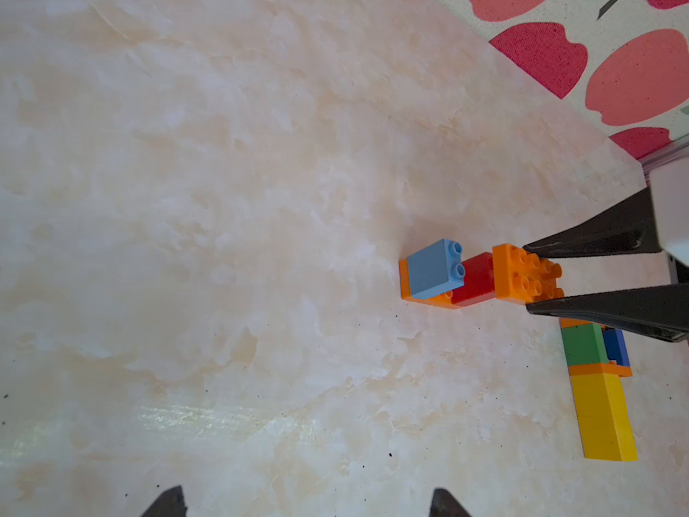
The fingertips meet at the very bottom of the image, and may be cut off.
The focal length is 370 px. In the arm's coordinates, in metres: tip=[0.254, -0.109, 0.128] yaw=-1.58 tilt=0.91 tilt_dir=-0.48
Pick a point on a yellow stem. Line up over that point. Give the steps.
Yellow stem: pixel (602, 417)
Going straight down, the gripper lands at: (196, 463)
Error right in the image ≈ 0.386 m
Error up in the image ≈ 0.020 m
Image right, in the arm's axes = (cos(yaw), sin(yaw)) = (cos(-1.58), sin(-1.58)) = (-0.009, -1.000)
Image up, in the arm's axes = (-sin(yaw), cos(yaw)) = (1.000, -0.009)
Move = error right * image right + error up * image up = 0.386 * (-0.009, -1.000) + 0.020 * (1.000, -0.009) = (0.017, -0.386) m
Target = tip + move = (0.254, -0.109) + (0.017, -0.386) = (0.271, -0.495) m
Distance to move = sqrt(0.017^2 + (-0.386)^2) = 0.386 m
Lined up to begin with (within 0.02 m)? 0.386 >= 0.02, so no
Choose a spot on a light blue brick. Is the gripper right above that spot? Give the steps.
Light blue brick: pixel (432, 270)
Going straight down, the gripper lands at: (196, 463)
Error right in the image ≈ 0.154 m
Error up in the image ≈ 0.118 m
Image right, in the arm's axes = (cos(yaw), sin(yaw)) = (cos(-1.58), sin(-1.58)) = (-0.009, -1.000)
Image up, in the arm's axes = (-sin(yaw), cos(yaw)) = (1.000, -0.009)
Move = error right * image right + error up * image up = 0.154 * (-0.009, -1.000) + 0.118 * (1.000, -0.009) = (0.117, -0.155) m
Target = tip + move = (0.254, -0.109) + (0.117, -0.155) = (0.371, -0.264) m
Distance to move = sqrt(0.117^2 + (-0.155)^2) = 0.194 m
Lined up (within 0.02 m)? 0.194 >= 0.02, so no
